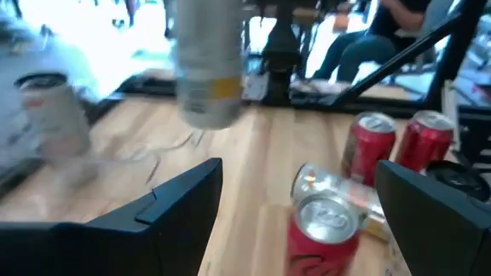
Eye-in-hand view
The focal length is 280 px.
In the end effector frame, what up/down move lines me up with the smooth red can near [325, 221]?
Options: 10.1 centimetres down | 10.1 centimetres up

10.1 centimetres down

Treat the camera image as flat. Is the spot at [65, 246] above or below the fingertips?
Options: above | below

below

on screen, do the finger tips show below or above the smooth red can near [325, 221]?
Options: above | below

above

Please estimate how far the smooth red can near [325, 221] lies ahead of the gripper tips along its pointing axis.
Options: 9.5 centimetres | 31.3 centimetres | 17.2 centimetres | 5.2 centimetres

9.5 centimetres

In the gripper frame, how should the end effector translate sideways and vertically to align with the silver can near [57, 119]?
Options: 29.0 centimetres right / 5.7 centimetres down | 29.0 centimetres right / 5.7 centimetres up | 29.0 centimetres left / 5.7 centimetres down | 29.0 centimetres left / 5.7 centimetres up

29.0 centimetres left / 5.7 centimetres down

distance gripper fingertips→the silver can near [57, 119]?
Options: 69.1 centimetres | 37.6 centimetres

37.6 centimetres

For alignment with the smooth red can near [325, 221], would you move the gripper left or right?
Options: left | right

right

